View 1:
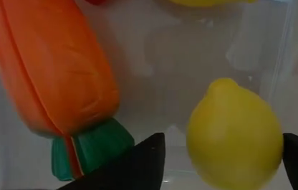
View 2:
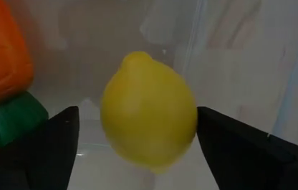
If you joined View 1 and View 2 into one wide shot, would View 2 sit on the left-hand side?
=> no
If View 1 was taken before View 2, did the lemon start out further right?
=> yes
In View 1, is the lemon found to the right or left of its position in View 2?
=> right
